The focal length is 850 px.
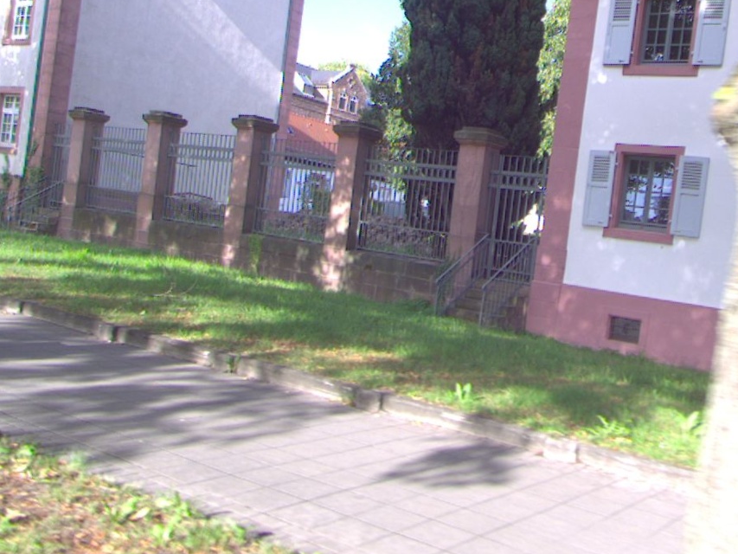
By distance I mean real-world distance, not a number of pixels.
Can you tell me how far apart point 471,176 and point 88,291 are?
26.0 feet

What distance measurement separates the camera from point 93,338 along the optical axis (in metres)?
9.43

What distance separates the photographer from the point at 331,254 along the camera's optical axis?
19616mm

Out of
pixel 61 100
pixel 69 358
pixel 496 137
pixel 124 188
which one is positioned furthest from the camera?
pixel 124 188

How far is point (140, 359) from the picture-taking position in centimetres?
847

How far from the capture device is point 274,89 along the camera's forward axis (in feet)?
111

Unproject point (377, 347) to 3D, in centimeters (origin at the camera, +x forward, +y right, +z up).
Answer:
(968, 12, -76)

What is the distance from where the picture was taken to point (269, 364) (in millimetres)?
8006

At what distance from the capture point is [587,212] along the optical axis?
1555cm

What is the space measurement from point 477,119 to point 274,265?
6210mm

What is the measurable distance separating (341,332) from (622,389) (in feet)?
11.4

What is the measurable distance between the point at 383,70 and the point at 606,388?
1307 inches

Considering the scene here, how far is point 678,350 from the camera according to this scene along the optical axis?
561 inches

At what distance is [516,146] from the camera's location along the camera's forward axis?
17.6 meters

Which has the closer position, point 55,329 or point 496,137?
point 55,329

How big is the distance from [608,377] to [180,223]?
53.0 feet

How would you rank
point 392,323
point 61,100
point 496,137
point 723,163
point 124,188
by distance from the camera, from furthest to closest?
point 124,188 → point 61,100 → point 496,137 → point 723,163 → point 392,323

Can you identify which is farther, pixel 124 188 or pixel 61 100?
pixel 124 188

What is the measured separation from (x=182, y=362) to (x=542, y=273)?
920 cm

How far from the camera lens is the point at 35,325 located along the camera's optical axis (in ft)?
32.2

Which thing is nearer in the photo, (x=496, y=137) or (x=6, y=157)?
(x=496, y=137)

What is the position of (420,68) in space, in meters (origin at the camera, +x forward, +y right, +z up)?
(18.17, 1.12, 4.26)

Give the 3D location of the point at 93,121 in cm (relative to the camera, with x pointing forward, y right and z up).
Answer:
(2609, -780, 433)
